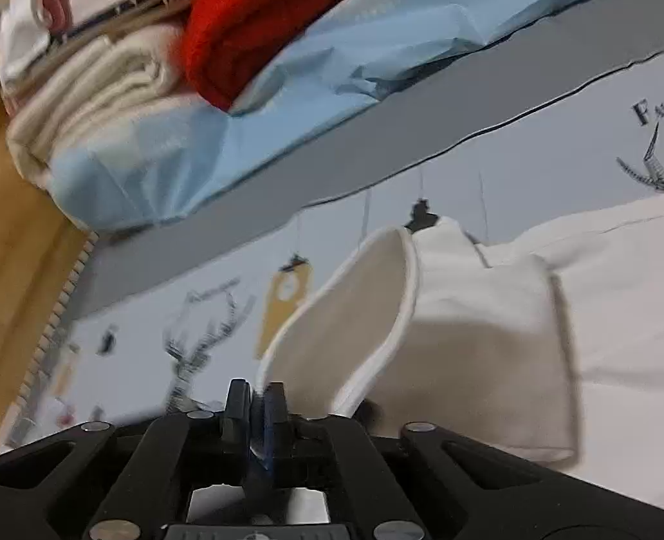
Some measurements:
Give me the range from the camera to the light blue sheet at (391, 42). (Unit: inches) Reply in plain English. Looking through the camera, the light blue sheet at (391, 42) is about 23.5 in away.
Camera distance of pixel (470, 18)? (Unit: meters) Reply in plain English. In camera coordinates, pixel (470, 18) has a depth of 0.541 m.
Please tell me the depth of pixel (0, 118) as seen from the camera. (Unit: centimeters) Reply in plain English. The distance between the lens and pixel (0, 118) is 109.6 cm.
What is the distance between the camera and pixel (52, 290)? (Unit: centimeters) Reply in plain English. From the lens, pixel (52, 290) is about 111.7 cm away.
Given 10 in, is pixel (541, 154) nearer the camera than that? Nope
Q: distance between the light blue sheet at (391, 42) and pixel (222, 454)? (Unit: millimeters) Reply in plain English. Going straight from the light blue sheet at (391, 42) to pixel (222, 454) covers 621 mm.
